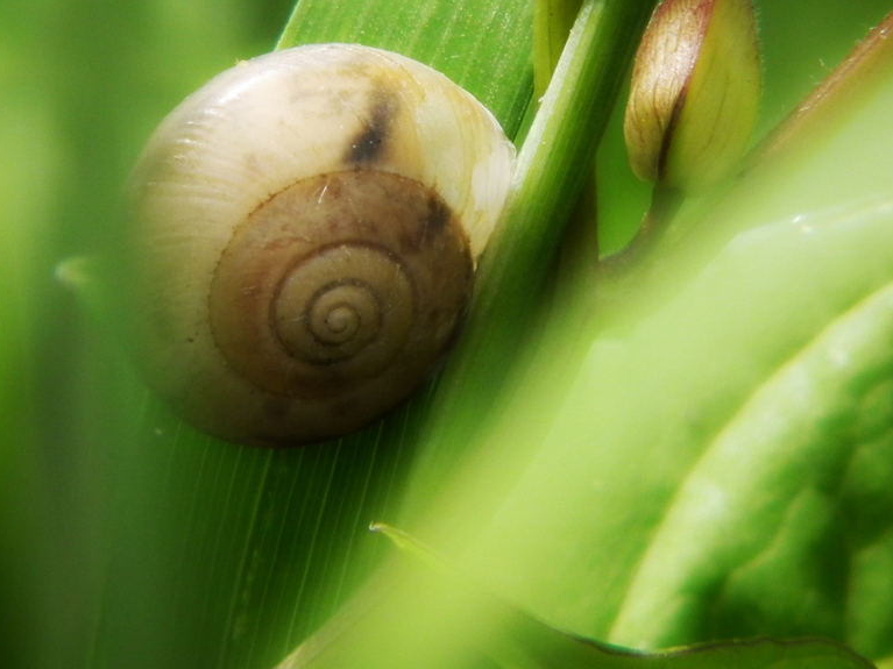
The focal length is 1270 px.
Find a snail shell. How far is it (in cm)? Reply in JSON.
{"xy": [311, 237], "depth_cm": 4.9}
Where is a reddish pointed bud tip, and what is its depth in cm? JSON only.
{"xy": [695, 79], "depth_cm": 4.1}
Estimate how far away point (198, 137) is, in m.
0.05
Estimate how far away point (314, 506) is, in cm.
4.8
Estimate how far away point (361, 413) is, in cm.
4.9
